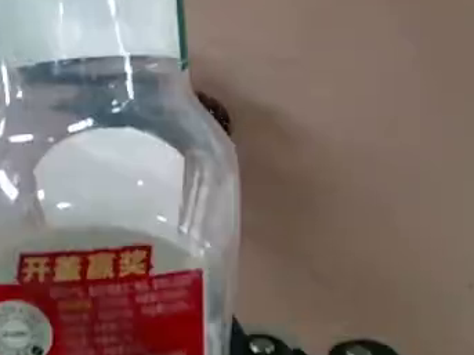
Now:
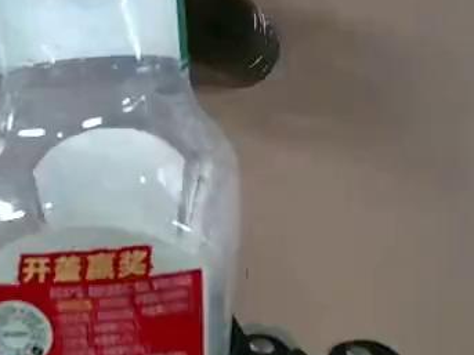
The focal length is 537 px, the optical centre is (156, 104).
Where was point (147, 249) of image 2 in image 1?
moved
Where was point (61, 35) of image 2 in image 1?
moved
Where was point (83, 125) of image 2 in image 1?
moved
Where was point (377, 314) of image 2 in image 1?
out of view
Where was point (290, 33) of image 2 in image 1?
[245, 127]
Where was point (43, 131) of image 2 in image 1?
moved
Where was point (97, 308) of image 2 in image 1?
moved
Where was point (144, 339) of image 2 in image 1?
moved
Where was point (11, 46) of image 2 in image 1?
moved
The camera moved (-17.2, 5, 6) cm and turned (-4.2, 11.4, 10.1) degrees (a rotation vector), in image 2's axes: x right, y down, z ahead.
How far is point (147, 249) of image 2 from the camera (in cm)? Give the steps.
In image 1: it moved, so can't triangulate
Depth by eye ≈ 9.3 cm
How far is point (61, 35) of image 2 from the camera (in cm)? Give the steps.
In image 1: it moved, so can't triangulate
Depth by eye ≈ 9.8 cm
